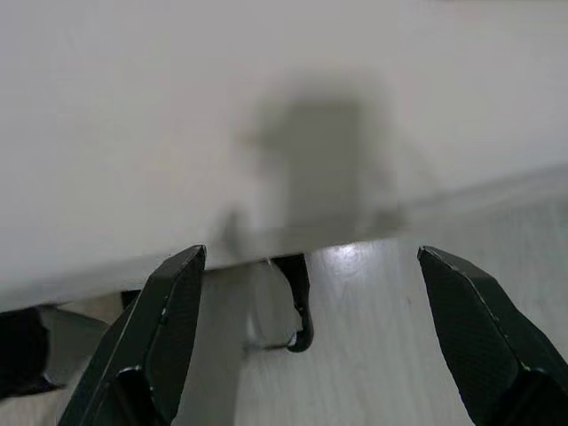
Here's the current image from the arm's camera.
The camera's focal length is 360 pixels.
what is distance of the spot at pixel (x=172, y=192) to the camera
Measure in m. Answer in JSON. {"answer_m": 0.202}
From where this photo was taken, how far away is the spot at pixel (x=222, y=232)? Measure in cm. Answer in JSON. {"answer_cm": 21.4}
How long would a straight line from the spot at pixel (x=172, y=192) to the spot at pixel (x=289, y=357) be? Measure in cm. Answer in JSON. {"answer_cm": 54.8}
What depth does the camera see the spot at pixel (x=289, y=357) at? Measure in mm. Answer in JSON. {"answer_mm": 664}
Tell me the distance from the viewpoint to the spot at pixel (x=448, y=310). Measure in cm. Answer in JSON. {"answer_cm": 9.2}
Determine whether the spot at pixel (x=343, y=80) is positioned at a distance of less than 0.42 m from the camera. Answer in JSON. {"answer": true}
